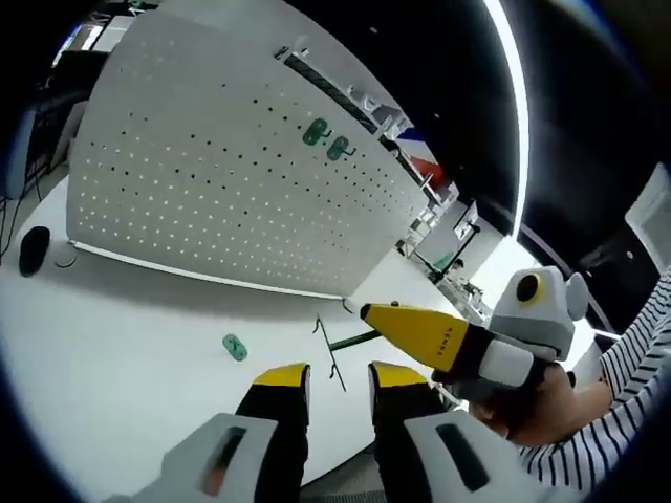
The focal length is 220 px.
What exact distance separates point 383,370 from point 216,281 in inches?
14.97

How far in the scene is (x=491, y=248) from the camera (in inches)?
184.97

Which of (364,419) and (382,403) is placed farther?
(364,419)

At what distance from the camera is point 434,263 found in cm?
222.7

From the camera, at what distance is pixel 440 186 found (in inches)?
173.35

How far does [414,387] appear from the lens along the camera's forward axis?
0.076m

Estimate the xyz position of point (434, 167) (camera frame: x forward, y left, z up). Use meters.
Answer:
(4.138, -2.081, 1.977)

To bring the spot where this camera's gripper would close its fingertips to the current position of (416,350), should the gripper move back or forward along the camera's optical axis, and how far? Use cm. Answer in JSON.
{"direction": "back", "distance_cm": 3.6}

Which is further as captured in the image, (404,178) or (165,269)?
(404,178)

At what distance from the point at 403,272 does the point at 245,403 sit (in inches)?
58.09

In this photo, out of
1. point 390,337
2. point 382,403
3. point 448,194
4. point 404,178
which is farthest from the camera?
point 448,194

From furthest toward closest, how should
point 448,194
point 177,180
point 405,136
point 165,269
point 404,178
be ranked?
point 448,194, point 405,136, point 404,178, point 165,269, point 177,180

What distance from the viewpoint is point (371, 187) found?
0.417 metres

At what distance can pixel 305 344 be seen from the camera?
40.5 centimetres

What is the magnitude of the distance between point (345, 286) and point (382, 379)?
523 mm

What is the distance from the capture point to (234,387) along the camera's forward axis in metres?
0.243

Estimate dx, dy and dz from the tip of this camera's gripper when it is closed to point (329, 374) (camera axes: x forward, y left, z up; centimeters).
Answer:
(24.9, 1.2, -16.3)

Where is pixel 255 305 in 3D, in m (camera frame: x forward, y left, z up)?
(0.405, 0.159, -0.089)

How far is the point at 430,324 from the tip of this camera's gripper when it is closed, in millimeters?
60

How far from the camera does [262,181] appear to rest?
30.7 centimetres

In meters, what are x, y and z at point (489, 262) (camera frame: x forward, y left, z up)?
(4.655, -3.824, -0.076)

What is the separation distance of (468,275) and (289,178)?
223.49 inches

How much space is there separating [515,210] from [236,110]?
16.929ft

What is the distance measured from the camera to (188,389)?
7.64 inches

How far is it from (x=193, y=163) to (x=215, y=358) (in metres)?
0.273

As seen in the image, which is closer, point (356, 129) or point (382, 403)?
point (382, 403)

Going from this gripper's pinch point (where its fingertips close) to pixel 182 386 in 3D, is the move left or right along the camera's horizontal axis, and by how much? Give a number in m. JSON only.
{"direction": "left", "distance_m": 0.189}
